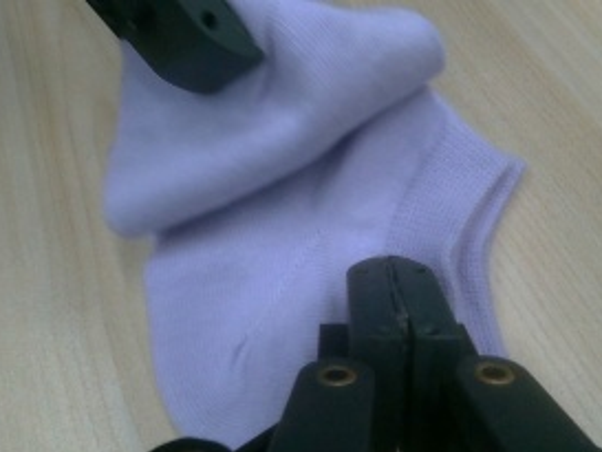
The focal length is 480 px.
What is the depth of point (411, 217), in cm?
10.4
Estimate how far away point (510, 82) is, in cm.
14.0
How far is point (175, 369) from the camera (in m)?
0.10
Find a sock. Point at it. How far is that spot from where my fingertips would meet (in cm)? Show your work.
Where the fingertips would meet: at (378, 292), depth ~ 11.2 cm
Sock: at (305, 173), depth ~ 11.4 cm
Forward = object depth - fingertip depth = 11.4 - 11.2 = 0.2 cm
Right of the fingertips ~ -1.7 cm
Down from the fingertips ~ -2.8 cm
Distance = sqrt(forward**2 + right**2 + down**2) = sqrt(0.2**2 + (-1.7)**2 + (-2.8)**2) = 3.3 cm
